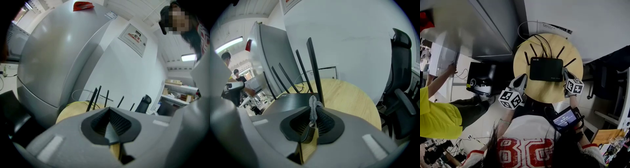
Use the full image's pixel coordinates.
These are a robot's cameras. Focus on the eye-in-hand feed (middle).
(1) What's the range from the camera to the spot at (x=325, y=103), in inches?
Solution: 7.2 in
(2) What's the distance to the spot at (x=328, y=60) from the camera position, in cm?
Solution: 34.5 cm
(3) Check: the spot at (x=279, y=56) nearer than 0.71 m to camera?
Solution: Yep
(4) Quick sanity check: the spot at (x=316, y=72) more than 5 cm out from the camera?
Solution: Yep
